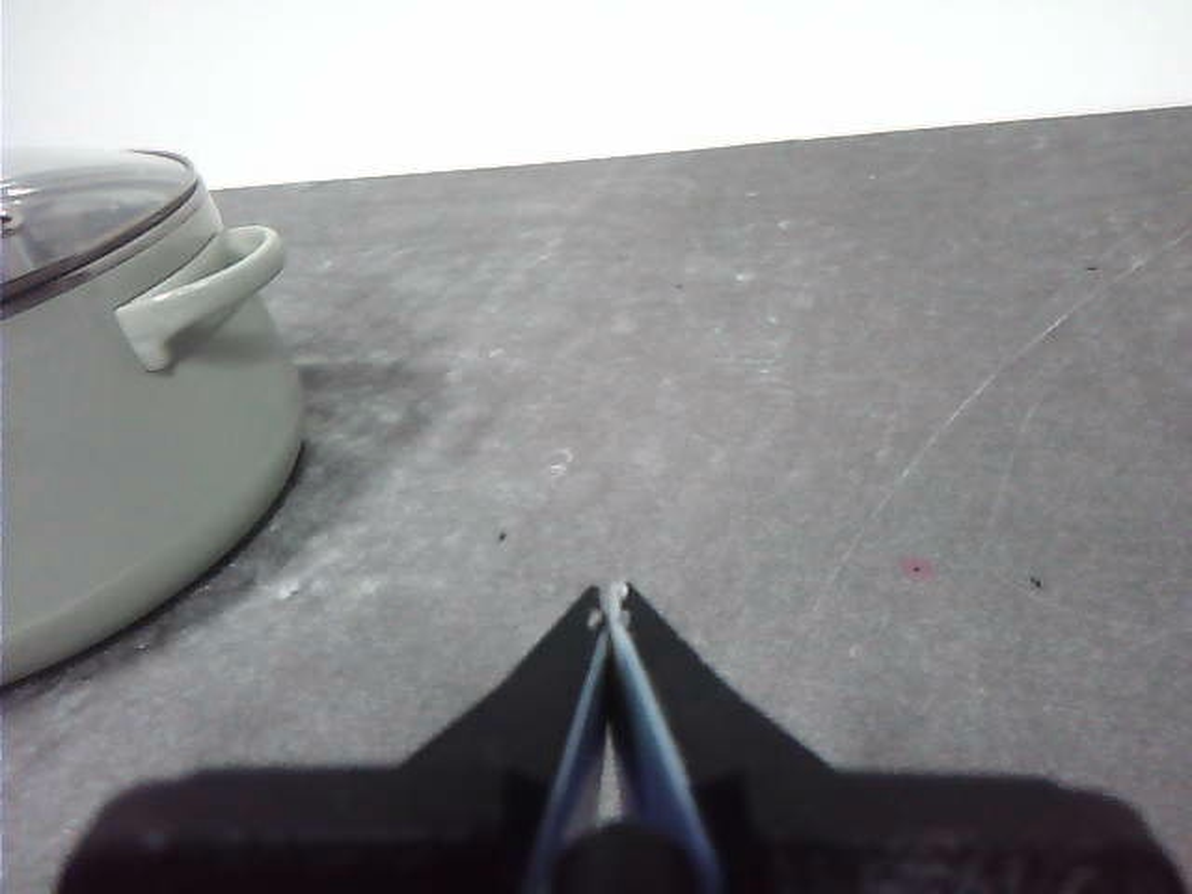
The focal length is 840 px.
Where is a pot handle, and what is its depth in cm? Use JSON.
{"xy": [168, 308], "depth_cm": 28.2}
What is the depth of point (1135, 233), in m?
0.477
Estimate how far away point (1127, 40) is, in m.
0.631
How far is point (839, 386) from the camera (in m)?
0.395
